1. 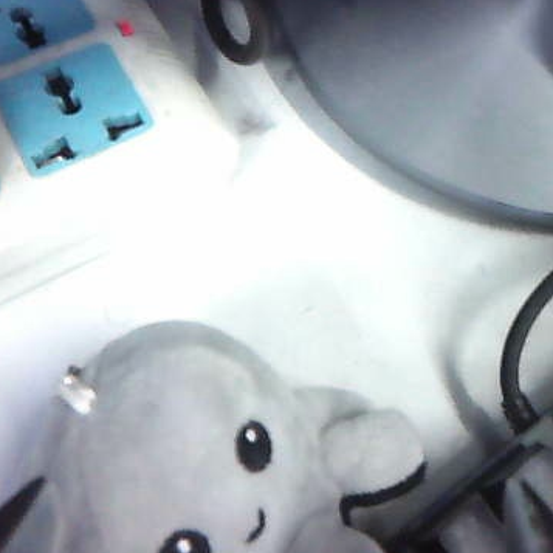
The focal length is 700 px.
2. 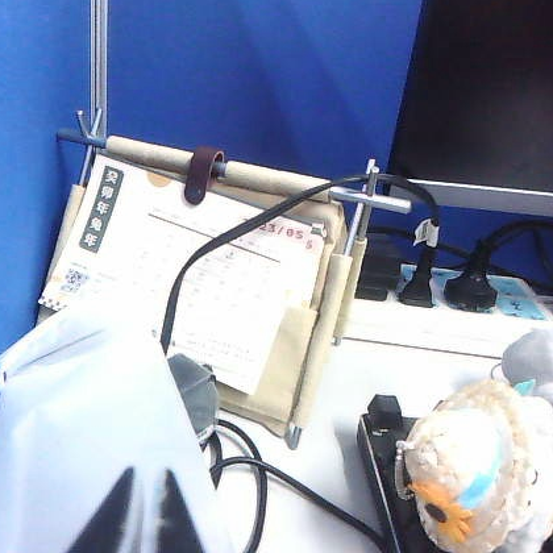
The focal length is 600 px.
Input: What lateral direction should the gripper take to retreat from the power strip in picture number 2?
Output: left
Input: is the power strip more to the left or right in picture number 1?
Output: left
